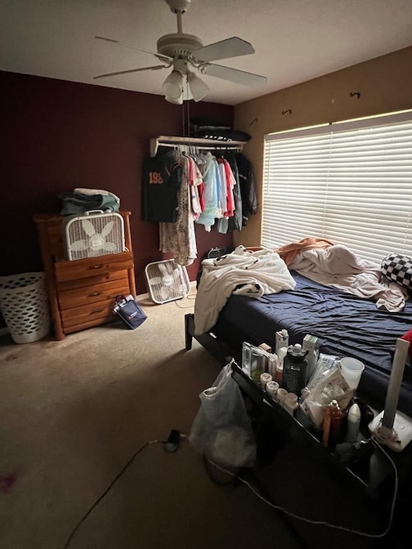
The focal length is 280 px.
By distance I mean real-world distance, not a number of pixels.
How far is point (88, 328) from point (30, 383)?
71 cm

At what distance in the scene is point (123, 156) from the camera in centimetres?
281

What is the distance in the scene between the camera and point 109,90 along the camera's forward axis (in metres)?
2.57

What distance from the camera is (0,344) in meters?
2.49

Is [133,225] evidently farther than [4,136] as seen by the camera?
Yes

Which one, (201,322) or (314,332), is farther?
(201,322)

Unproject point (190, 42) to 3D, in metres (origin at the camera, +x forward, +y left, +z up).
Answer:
(1.23, 0.08, 1.12)

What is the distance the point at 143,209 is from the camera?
307 cm

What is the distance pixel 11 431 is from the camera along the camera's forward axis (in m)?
1.70

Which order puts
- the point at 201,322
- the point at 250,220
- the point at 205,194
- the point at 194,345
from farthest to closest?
the point at 250,220 > the point at 205,194 > the point at 194,345 > the point at 201,322

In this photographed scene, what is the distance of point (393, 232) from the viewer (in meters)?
2.14

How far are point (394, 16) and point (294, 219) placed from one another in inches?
69.8

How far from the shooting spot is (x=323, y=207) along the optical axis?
265cm

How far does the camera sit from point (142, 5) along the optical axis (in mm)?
1302

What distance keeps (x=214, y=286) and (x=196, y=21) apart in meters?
1.64

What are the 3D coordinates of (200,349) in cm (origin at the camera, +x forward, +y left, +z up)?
(242, 4, -61)

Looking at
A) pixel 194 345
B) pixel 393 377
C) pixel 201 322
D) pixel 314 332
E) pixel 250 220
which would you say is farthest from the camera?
pixel 250 220

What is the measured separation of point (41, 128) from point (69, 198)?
2.38 ft

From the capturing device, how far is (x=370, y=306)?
1.81m

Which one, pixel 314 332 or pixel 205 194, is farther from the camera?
pixel 205 194

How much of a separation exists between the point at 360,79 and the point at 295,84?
2.20ft

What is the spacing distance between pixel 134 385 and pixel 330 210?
88.7 inches

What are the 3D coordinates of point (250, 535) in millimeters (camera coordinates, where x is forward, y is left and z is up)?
(1240, -184, -1058)
